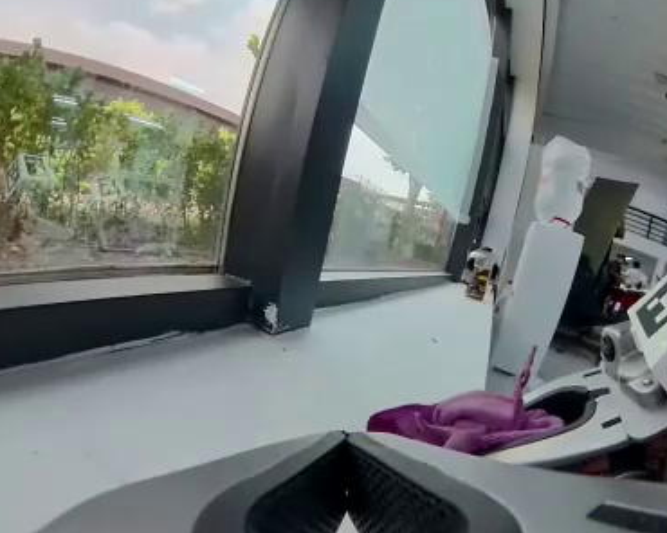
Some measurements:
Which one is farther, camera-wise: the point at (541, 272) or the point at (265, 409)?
the point at (541, 272)

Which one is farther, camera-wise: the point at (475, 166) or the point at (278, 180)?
the point at (475, 166)

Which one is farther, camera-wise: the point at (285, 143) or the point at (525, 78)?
the point at (525, 78)

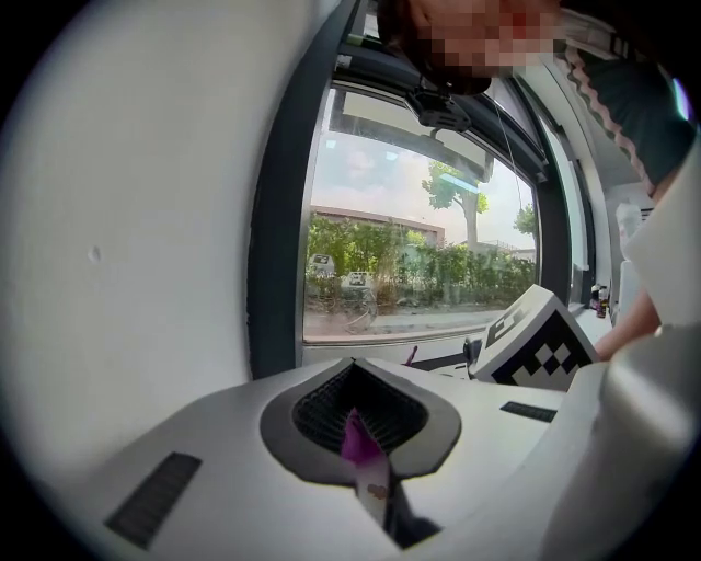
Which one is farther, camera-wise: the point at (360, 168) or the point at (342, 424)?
the point at (360, 168)

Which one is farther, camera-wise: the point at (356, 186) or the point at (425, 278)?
the point at (425, 278)

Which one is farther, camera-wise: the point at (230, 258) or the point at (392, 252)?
the point at (392, 252)

